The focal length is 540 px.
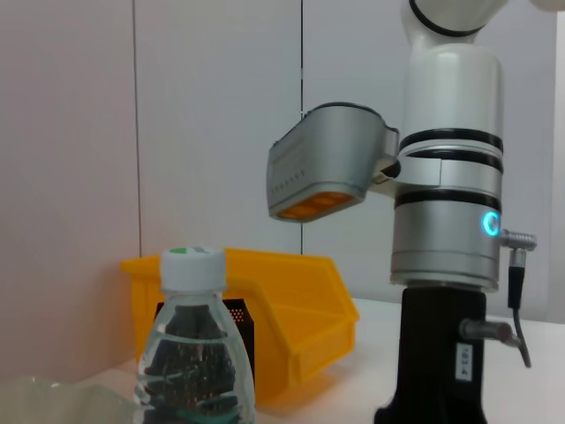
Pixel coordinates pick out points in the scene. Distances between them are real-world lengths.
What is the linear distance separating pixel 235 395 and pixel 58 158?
364 millimetres

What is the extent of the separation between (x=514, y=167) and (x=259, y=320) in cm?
52.5

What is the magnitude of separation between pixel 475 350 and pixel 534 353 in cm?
38.2

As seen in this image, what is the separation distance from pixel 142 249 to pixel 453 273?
1.355 feet

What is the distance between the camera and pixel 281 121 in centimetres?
91.3

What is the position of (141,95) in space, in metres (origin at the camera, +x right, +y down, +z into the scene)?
(-0.156, -0.138, 0.626)

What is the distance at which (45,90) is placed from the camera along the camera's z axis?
51.6cm

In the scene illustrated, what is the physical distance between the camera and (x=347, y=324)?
55.6 centimetres

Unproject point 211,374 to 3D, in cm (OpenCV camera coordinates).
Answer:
(-3.0, 7.4, 25.1)

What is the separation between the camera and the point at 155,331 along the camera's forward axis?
25.8 centimetres

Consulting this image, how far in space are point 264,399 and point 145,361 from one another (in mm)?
261

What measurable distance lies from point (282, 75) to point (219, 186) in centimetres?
26.4

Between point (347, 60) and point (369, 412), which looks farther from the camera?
point (347, 60)

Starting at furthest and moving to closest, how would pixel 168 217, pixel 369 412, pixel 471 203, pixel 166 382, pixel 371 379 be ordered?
pixel 168 217
pixel 371 379
pixel 369 412
pixel 471 203
pixel 166 382

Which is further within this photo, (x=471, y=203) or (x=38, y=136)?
(x=38, y=136)

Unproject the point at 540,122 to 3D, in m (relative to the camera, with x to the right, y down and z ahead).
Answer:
(0.386, -0.135, 0.795)

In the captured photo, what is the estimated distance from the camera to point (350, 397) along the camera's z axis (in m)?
0.522

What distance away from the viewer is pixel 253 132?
0.839 metres

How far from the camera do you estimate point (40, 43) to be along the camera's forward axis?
1.672 feet

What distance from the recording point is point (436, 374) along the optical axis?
0.316 m

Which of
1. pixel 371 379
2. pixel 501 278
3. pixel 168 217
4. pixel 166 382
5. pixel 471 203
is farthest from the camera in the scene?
pixel 501 278

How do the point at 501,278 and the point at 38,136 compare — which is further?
the point at 501,278

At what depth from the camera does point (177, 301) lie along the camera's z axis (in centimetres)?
25.1
